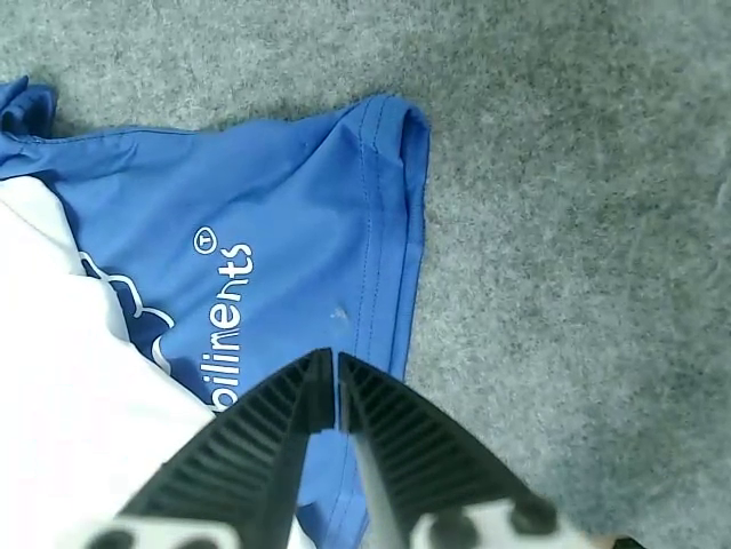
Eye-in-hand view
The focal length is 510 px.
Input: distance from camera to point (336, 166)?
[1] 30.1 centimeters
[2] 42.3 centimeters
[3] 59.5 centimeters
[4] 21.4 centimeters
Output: [4] 21.4 centimeters
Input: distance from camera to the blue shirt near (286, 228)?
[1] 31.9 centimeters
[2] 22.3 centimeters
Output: [2] 22.3 centimeters
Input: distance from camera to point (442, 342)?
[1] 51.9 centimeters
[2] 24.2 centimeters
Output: [2] 24.2 centimeters
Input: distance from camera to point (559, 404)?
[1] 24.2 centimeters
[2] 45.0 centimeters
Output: [1] 24.2 centimeters
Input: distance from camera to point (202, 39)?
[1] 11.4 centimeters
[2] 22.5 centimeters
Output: [2] 22.5 centimeters
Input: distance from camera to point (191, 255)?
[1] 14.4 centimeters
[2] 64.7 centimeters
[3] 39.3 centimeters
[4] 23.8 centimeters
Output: [4] 23.8 centimeters
